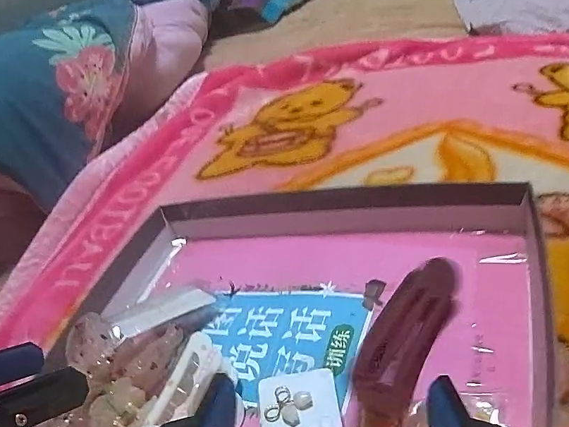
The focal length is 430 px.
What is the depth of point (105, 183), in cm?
51.2
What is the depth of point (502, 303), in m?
0.24
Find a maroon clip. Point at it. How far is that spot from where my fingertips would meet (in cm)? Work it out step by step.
Where the fingertips would meet: pixel (334, 397), depth ≈ 12.9 cm
Maroon clip: pixel (395, 348), depth ≈ 21.2 cm
Ahead = object depth - fingertip depth = 21.2 - 12.9 = 8.3 cm
Right of the fingertips ≈ 3.1 cm
Down from the fingertips ≈ -0.2 cm
Distance = sqrt(ahead^2 + right^2 + down^2) = sqrt(8.3^2 + 3.1^2 + (-0.2)^2) = 8.9 cm
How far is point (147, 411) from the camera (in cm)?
21.3
